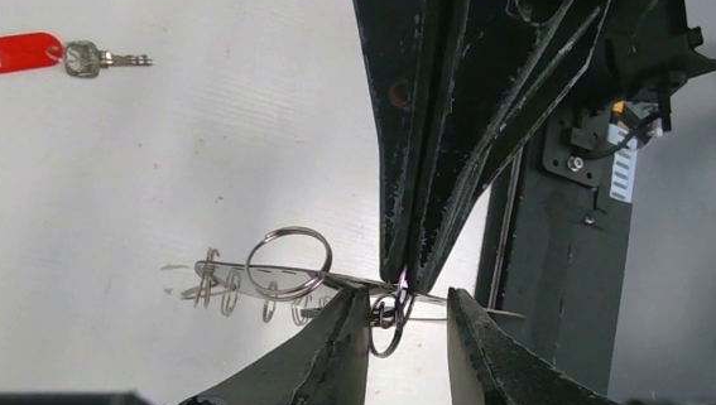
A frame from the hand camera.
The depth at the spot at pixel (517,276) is 46.7 cm.
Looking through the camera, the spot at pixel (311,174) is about 42.3 cm away.
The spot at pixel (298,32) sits 43.6 cm from the camera.
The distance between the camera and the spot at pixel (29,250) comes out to 36.1 cm.
